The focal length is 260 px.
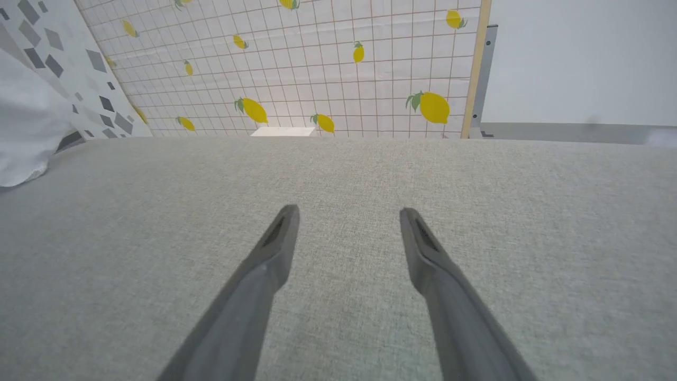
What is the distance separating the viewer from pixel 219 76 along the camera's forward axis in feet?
2.803

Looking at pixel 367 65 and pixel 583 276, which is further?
pixel 367 65

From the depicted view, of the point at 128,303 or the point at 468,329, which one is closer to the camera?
the point at 468,329

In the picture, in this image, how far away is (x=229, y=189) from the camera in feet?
0.757

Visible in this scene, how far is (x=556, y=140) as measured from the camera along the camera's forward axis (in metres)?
0.857

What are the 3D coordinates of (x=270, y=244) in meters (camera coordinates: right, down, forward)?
(-0.023, 0.019, 0.089)

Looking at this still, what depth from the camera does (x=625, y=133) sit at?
78.7 centimetres

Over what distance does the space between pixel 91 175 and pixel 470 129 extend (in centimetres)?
95.1

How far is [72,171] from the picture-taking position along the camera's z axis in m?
0.324

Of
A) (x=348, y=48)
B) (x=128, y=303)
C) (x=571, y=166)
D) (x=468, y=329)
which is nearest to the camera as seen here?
(x=468, y=329)

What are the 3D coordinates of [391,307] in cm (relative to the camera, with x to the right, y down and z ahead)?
(2.6, 5.8, 12.7)

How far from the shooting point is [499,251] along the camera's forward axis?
0.144 meters

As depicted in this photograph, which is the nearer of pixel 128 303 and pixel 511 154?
pixel 128 303

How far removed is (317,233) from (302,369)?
80 millimetres

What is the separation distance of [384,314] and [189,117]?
111.9 cm

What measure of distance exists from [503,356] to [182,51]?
1065 millimetres

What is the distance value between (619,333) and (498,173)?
12.9cm

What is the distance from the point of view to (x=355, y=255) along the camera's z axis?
0.156 metres

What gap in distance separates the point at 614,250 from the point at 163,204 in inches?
12.55

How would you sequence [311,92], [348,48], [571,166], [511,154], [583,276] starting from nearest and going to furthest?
[583,276] < [571,166] < [511,154] < [348,48] < [311,92]

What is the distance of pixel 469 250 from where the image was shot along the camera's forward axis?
147 mm

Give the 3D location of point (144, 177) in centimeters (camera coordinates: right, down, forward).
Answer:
(-20.9, -1.3, 27.6)

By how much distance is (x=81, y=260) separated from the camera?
18.3cm
